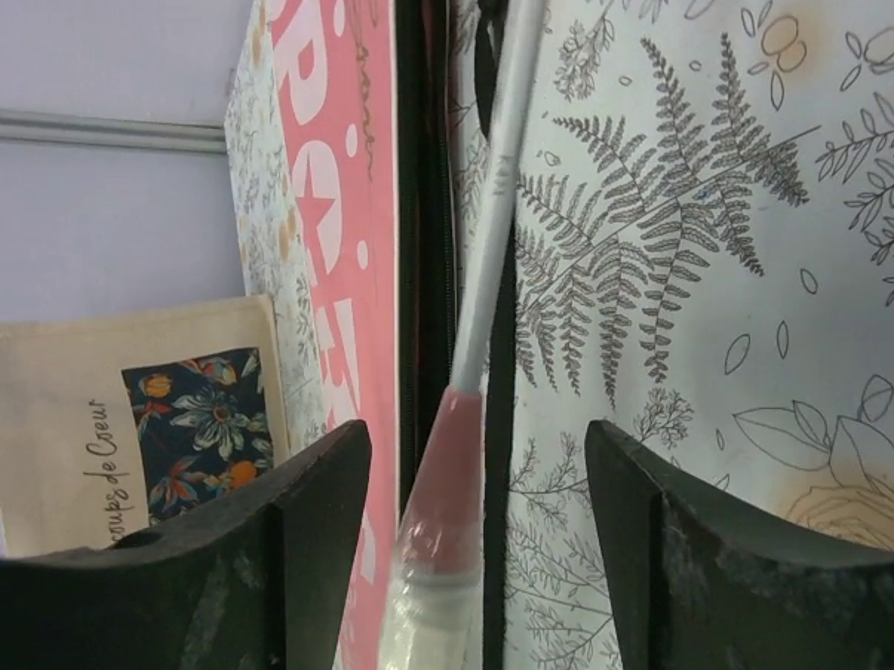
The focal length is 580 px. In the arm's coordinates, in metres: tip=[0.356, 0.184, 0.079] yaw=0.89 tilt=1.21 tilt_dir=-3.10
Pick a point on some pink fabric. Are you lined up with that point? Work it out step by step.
Pink fabric: at (331, 43)
Going straight down, the gripper lands at: (651, 413)
Error right in the picture ≈ -0.212 m
Error up in the picture ≈ 0.184 m
Picture right, in the arm's axes = (cos(yaw), sin(yaw)) = (cos(0.89), sin(0.89)) = (0.629, 0.777)
Picture up, in the arm's axes = (-sin(yaw), cos(yaw)) = (-0.777, 0.629)
Move = error right · picture right + error up · picture up = -0.212 · (0.629, 0.777) + 0.184 · (-0.777, 0.629) = (-0.276, -0.049) m
Target = tip + move = (0.356, 0.184) + (-0.276, -0.049) = (0.080, 0.135) m
Distance to move = √((-0.276)² + (-0.049)²) = 0.280 m
Lined up (within 0.02 m)? 0.280 ≥ 0.02, so no
